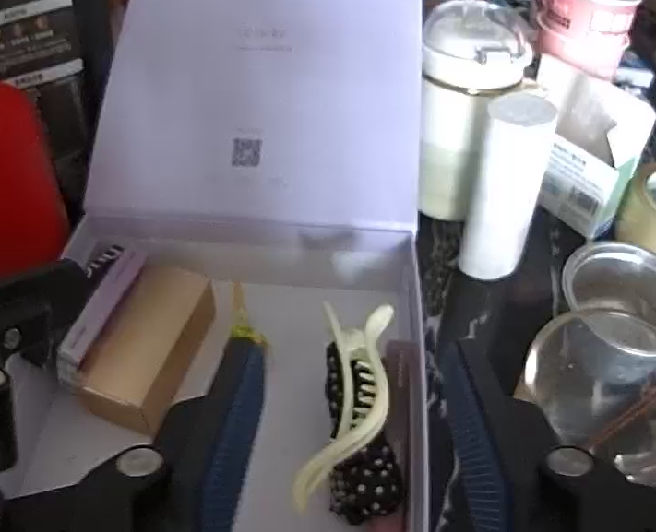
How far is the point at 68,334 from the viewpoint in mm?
294

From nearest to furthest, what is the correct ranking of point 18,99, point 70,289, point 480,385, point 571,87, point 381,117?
point 480,385, point 70,289, point 18,99, point 381,117, point 571,87

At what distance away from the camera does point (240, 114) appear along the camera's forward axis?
1.197 ft

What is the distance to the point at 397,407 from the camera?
0.954 ft

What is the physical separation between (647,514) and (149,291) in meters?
0.31

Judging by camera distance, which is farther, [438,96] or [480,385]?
[438,96]

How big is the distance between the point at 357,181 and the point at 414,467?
0.594 feet

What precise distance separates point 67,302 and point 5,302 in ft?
0.08

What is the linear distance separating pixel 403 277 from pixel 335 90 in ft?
0.43

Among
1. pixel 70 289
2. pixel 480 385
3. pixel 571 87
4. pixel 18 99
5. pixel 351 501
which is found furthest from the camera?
pixel 571 87

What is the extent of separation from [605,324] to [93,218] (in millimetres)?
318

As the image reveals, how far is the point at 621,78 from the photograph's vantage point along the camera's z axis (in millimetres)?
622

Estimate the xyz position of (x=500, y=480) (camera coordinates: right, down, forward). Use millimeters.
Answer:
(25, 32, 77)

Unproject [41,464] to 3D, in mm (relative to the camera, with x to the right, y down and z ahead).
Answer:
(-167, 119, 289)

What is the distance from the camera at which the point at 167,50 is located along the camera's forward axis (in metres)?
0.38

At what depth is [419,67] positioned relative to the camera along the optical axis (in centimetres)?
36.4

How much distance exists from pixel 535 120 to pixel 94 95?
311 mm

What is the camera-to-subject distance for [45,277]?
0.14m

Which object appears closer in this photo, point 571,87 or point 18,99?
point 18,99

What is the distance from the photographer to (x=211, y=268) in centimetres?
38.7

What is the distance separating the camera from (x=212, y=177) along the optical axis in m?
0.36

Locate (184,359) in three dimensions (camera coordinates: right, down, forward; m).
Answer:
(-0.086, 0.057, 0.332)

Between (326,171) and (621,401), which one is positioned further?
(326,171)
